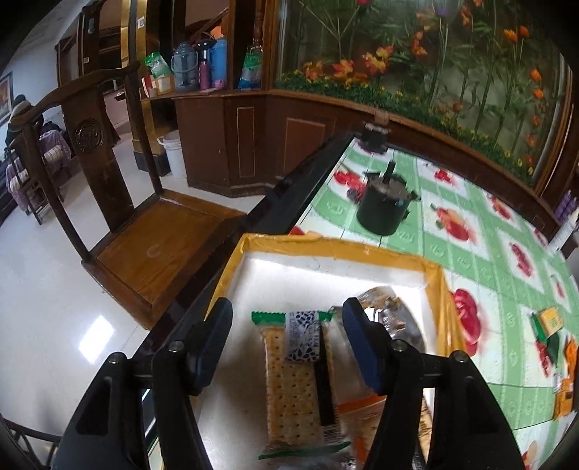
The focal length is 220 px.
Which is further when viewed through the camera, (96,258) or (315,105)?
(315,105)

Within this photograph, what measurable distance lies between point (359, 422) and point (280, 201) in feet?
0.821

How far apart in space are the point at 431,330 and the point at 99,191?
77.9cm

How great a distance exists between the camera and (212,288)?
19.0 cm

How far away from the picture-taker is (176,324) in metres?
0.163

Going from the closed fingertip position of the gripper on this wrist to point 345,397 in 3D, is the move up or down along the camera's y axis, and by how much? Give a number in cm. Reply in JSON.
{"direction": "down", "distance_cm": 6.4}

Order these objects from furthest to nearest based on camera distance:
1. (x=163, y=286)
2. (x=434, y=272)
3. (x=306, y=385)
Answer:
(x=163, y=286) > (x=434, y=272) > (x=306, y=385)

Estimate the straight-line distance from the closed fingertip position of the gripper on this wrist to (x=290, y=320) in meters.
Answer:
0.015

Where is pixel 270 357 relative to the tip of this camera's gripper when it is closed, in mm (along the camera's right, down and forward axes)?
(-11, 39, 0)

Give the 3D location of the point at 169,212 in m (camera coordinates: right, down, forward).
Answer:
(-0.387, -0.103, 0.653)

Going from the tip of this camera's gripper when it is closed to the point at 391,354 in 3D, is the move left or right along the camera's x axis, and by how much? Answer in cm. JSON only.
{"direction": "right", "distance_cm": 3.9}

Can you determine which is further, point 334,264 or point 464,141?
point 464,141

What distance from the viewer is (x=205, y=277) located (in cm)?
20.2

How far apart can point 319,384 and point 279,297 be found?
7.9 cm

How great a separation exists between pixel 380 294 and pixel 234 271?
118 millimetres

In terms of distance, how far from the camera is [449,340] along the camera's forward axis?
0.133 metres

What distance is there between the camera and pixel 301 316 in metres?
0.137

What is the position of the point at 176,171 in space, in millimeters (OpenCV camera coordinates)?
(-936, -606, 1628)

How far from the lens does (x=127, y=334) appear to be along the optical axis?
2.519ft

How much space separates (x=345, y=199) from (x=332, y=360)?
223 millimetres

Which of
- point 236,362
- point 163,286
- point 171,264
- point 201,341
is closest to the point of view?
point 201,341

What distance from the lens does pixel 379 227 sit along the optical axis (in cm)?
24.9

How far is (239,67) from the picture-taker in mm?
985

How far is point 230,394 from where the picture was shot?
0.123 meters

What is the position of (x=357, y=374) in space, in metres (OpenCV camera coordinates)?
(0.047, 0.089, 0.126)

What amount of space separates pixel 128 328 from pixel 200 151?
3.757ft

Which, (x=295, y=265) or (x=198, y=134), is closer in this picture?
(x=295, y=265)
